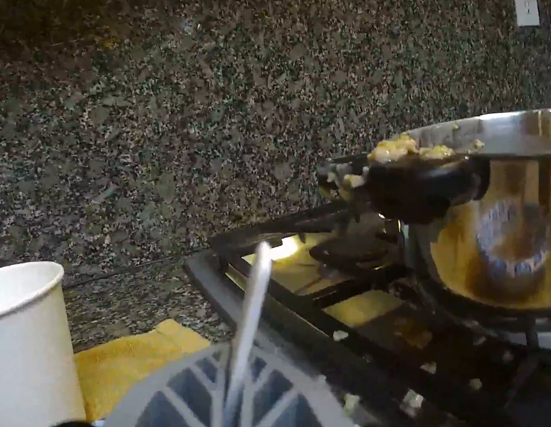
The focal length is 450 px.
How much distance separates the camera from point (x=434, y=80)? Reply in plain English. I'd estimate 751 mm.
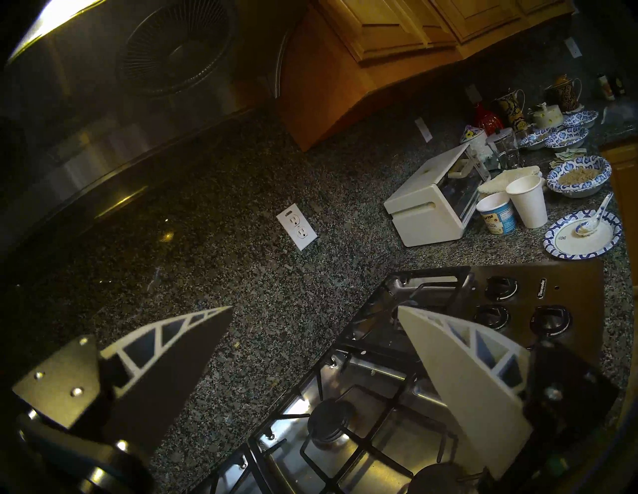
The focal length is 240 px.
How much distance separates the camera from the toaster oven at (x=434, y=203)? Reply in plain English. I'd estimate 669 mm.
